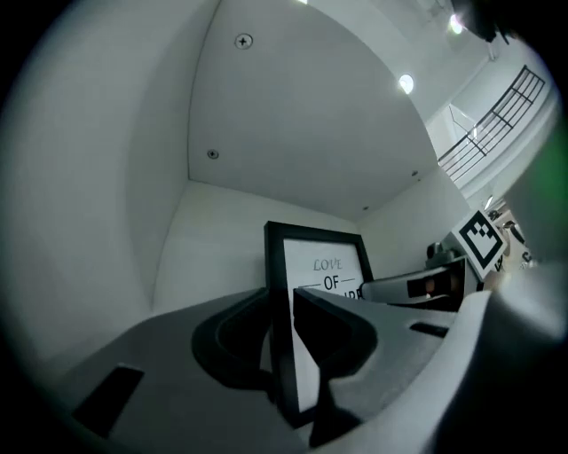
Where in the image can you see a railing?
(501,111)

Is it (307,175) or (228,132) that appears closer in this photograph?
(228,132)

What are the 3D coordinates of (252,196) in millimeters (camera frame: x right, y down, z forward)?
(-47, -45, 200)

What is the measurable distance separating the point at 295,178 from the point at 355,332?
18.1 cm

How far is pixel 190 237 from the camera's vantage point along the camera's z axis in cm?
13.3

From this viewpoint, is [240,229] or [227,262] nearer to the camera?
[227,262]

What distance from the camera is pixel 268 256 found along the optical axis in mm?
113

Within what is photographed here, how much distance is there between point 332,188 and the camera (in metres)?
0.20

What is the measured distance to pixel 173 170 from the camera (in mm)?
112

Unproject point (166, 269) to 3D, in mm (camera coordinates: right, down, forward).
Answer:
(-119, 44, 107)

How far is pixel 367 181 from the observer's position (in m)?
0.19

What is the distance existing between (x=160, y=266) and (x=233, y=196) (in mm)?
128

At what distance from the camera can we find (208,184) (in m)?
0.17

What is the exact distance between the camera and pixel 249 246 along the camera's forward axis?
0.16 metres

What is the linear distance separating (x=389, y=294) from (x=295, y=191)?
0.18 m

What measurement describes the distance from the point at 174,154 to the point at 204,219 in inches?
3.15

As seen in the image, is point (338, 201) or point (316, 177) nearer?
point (316, 177)

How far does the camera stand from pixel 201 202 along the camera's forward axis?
0.515ft
